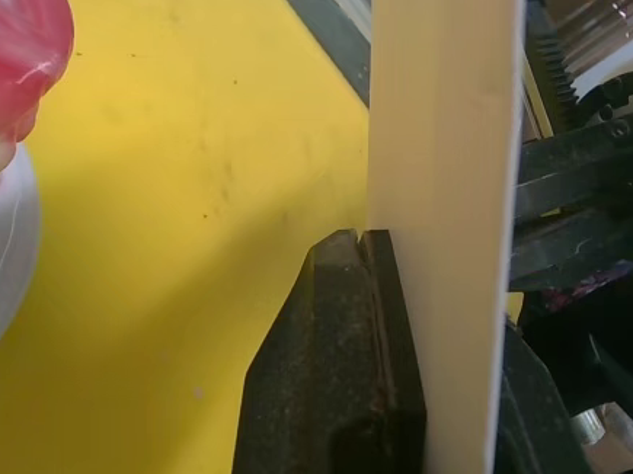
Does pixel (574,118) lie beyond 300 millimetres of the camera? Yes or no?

No.

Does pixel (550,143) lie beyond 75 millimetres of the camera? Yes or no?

Yes.

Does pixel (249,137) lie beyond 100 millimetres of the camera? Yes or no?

Yes.

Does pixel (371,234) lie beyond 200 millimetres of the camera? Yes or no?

No.

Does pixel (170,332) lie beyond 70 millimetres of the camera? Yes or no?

Yes.

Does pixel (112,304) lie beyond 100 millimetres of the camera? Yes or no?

Yes.

